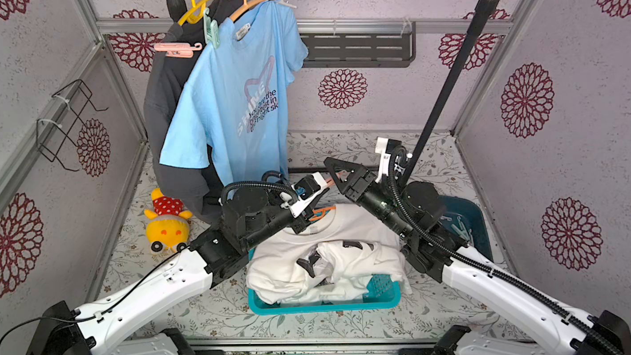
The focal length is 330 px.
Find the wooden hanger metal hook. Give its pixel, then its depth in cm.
(247, 5), 58.7 cm
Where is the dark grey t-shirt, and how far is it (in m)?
(166, 78), 0.569 m
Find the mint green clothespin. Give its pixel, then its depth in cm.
(211, 26), 49.8 cm
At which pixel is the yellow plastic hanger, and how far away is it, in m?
(197, 11), 0.620 m
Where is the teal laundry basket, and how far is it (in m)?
(380, 292), 0.845 m
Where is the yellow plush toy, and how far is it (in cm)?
(167, 226), 90.1 cm
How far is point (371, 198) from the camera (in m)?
0.614
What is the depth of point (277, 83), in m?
0.826
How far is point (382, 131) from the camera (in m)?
1.249
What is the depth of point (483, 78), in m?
1.075
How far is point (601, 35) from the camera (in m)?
0.713
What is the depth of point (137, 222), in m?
0.997
